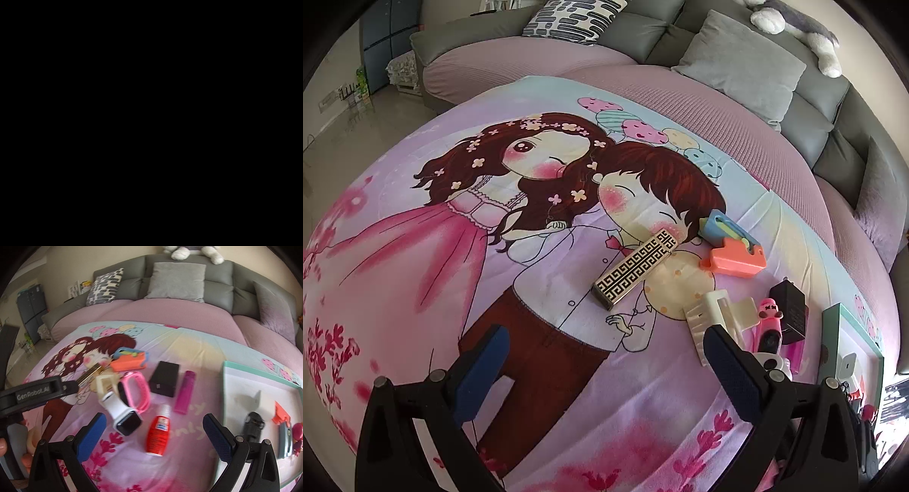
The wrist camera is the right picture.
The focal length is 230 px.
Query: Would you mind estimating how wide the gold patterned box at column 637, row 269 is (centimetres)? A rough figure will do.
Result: 2cm
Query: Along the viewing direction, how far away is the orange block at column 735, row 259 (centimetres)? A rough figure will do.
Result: 18cm
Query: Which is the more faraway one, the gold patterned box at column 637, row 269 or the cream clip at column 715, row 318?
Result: The gold patterned box
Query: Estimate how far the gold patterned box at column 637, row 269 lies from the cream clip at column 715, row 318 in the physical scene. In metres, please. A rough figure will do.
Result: 0.06m
